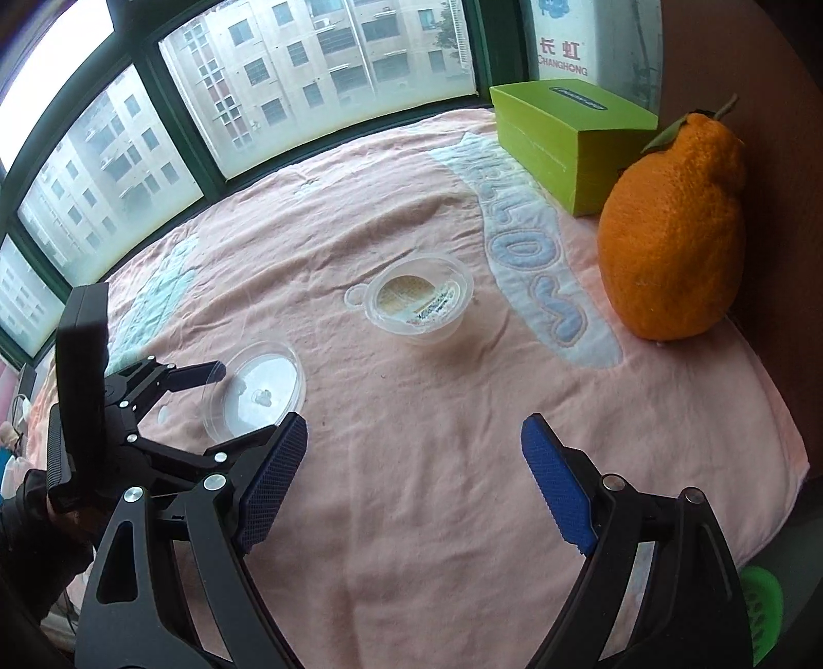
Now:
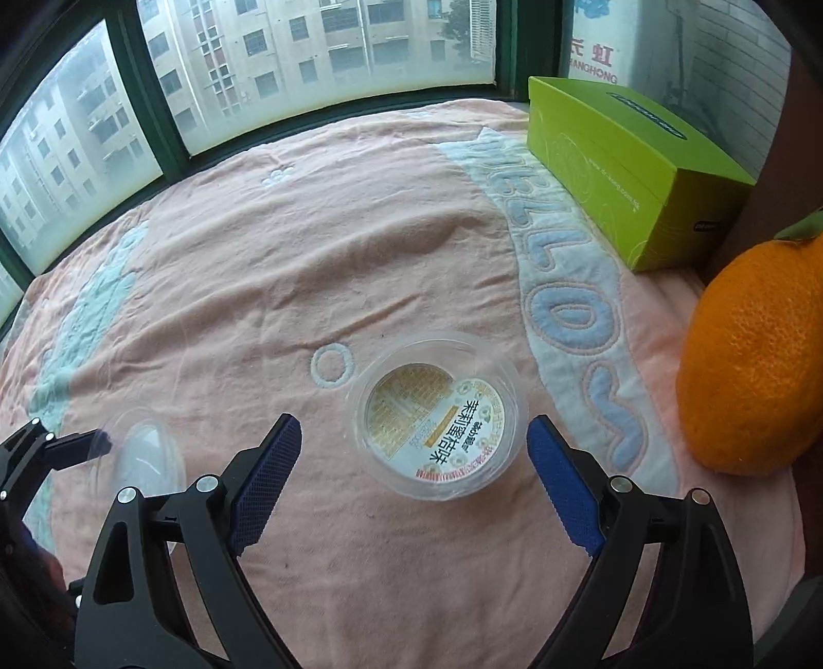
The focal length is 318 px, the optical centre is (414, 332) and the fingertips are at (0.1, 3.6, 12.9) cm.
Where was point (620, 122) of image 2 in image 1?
[543, 108]
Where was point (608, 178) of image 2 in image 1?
[545, 152]
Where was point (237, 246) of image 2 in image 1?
[283, 238]
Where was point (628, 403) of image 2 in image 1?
[568, 297]
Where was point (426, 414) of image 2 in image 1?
[415, 301]
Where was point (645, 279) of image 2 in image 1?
[583, 219]
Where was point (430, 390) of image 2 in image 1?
[419, 291]
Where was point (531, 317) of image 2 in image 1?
[491, 252]
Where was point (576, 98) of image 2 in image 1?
[520, 98]
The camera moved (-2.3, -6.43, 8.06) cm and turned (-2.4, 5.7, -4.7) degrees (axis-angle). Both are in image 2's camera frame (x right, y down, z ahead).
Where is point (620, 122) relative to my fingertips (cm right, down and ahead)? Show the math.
In image 1: (543, 108)
Lens distortion: too large to triangulate
Depth by eye ≈ 14.7 cm
Right of the camera ≈ 14.2 cm
Down from the camera ≈ -14.4 cm
From the fingertips = (right, down, depth) - fingertips = (14.2, -14.4, 14.7) - (0.1, 3.6, 12.9) = (14.1, -18.0, 1.8) cm
Between the fingers? no
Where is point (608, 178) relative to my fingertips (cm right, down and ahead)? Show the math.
In image 1: (545, 152)
Lens distortion: too large to triangulate
Depth by eye ≈ 17.9 cm
Right of the camera ≈ 14.1 cm
Down from the camera ≈ -11.2 cm
From the fingertips = (right, down, depth) - fingertips = (14.1, -11.2, 17.9) - (0.1, 3.6, 12.9) = (14.0, -14.8, 5.0) cm
Between the fingers? no
